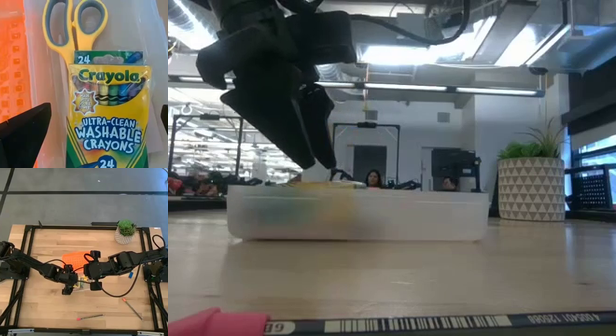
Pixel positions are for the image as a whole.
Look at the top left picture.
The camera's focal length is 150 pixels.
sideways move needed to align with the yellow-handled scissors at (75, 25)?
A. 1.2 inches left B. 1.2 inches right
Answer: A
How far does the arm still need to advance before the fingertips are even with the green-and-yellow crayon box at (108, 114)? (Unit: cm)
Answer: 1.4 centimetres
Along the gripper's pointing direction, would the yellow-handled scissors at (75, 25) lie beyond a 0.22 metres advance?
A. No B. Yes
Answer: A
